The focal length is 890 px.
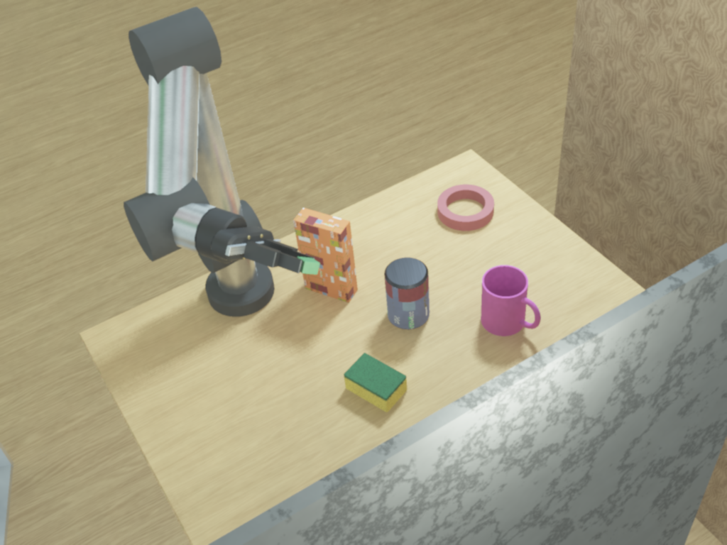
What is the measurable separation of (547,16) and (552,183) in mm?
1167

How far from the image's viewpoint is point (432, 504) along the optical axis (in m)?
1.07

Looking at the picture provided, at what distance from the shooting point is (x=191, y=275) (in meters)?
3.00

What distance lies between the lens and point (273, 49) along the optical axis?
3973 mm

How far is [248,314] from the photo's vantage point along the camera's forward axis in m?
1.57

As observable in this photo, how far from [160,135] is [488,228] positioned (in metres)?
0.70

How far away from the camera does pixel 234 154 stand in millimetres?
3452

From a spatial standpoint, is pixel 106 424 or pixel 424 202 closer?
pixel 424 202

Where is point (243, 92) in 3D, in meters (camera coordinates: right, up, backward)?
(-0.507, 0.762, -3.748)

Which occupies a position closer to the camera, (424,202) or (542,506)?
(542,506)

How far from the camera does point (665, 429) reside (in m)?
1.36

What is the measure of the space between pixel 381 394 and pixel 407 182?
56.4cm

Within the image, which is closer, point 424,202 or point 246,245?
point 246,245

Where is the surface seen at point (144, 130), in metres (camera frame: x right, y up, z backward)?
(-0.892, 0.577, -3.607)

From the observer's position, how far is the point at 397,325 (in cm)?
152.5

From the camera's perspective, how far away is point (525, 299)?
4.744ft

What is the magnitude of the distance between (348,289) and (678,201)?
28.51 inches
